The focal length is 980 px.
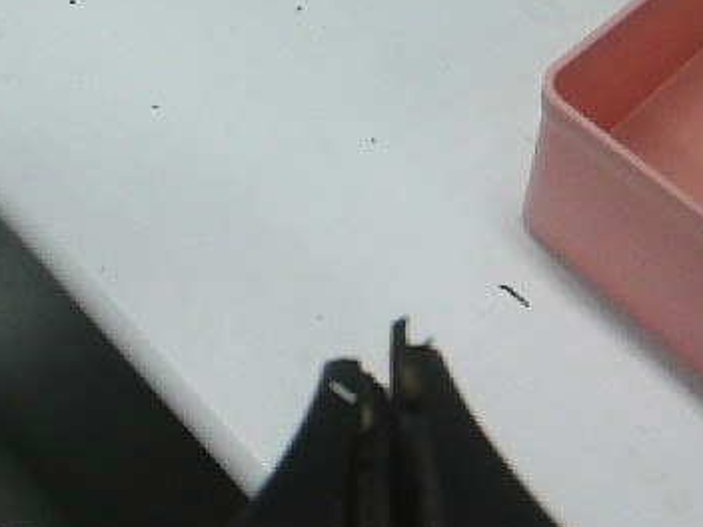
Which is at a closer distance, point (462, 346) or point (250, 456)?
point (250, 456)

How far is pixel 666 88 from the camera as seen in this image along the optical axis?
0.497 m

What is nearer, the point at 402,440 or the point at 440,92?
the point at 402,440

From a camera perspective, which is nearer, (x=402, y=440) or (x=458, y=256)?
(x=402, y=440)

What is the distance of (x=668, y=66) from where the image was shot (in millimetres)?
484

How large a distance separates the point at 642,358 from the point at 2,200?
29.6 centimetres

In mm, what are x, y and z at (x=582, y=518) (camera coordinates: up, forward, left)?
(-100, 404, -92)

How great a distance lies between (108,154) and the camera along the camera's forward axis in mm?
467

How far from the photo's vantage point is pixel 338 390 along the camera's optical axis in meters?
0.104

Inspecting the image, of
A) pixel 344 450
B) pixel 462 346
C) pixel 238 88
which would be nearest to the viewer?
pixel 344 450

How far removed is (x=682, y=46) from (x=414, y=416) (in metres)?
0.431

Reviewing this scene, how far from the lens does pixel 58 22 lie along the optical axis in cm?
50.1

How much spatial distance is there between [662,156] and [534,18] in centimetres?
10.5

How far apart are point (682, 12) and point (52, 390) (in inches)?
36.39

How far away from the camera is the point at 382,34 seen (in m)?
0.511

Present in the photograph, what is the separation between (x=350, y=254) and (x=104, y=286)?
10.9cm

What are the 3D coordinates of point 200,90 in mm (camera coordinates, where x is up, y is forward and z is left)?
(86, 488, 76)

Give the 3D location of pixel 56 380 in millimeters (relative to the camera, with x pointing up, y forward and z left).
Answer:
(-134, 1180, 344)

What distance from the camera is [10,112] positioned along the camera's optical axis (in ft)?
1.557

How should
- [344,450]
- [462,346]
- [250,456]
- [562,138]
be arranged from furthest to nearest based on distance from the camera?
[462,346] → [250,456] → [562,138] → [344,450]

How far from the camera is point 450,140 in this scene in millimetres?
483

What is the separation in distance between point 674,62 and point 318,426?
17.38 inches

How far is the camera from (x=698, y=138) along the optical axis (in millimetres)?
484
